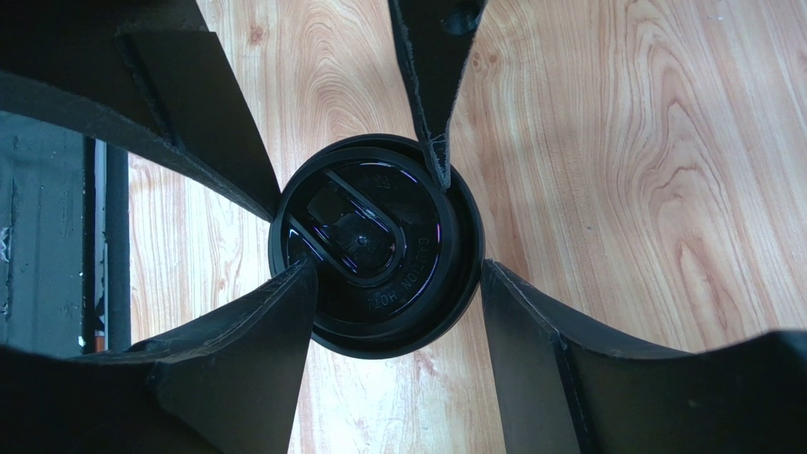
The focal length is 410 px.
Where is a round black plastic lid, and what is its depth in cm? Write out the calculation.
Position in the image: (385, 232)
Edges: (320, 151), (437, 337)
Apparent size = sqrt((437 - 320)^2 + (337 - 151)^2) = 220 px
Actual size ≈ 8.1 cm
Distance = focal length * actual size / apparent size = 410 * 8.1 / 220 = 15.1 cm
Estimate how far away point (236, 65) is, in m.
0.30
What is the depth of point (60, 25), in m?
0.08
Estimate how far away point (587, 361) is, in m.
0.06
